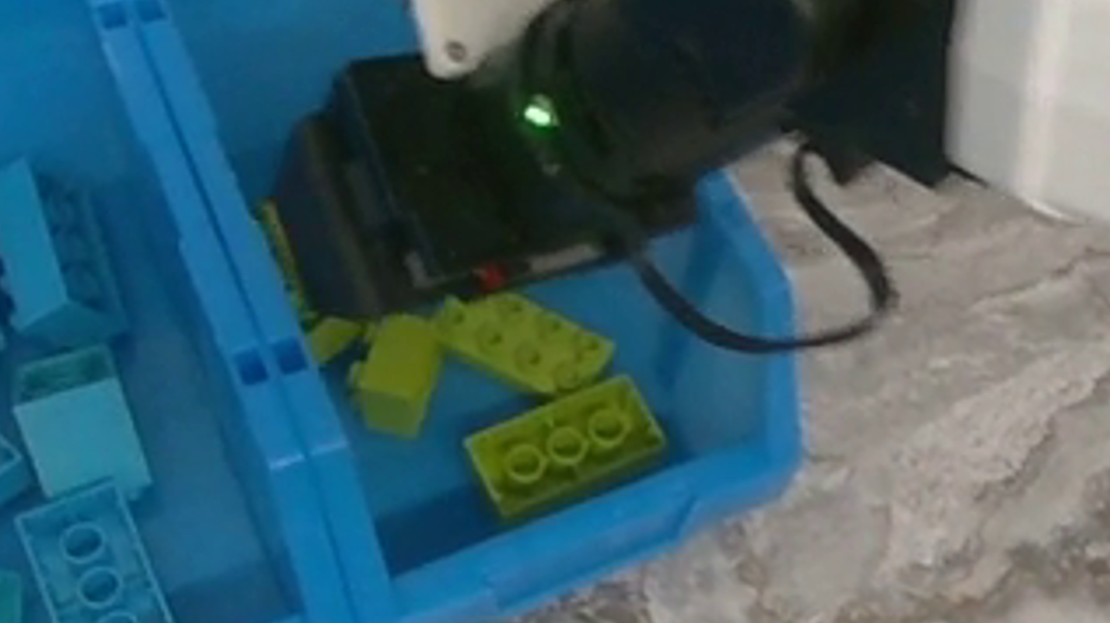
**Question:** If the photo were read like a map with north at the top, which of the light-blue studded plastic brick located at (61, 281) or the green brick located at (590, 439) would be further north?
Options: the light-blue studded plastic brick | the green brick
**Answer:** the light-blue studded plastic brick

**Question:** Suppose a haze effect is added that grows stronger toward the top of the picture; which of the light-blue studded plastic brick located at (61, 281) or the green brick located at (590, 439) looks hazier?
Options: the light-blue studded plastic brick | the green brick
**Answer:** the light-blue studded plastic brick

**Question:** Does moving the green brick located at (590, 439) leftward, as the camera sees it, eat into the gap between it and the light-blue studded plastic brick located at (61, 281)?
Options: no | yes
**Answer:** yes

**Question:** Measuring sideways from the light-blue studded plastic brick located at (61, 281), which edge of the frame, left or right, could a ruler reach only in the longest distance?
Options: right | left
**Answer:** right

